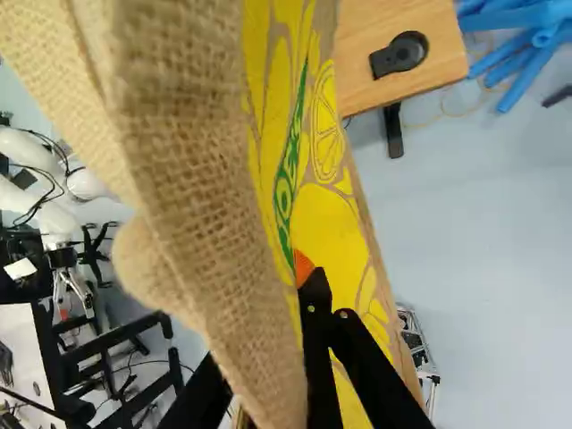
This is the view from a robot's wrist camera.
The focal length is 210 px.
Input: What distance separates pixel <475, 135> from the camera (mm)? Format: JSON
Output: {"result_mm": 1048}
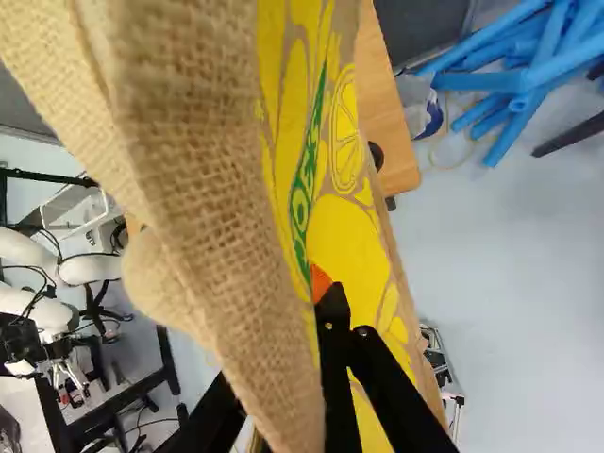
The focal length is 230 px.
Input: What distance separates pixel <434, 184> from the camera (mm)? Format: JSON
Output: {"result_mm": 1156}
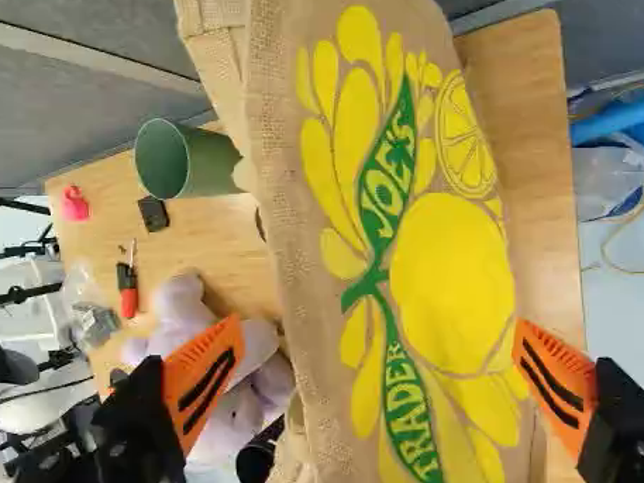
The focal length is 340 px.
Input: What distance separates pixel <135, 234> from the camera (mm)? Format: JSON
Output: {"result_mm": 759}
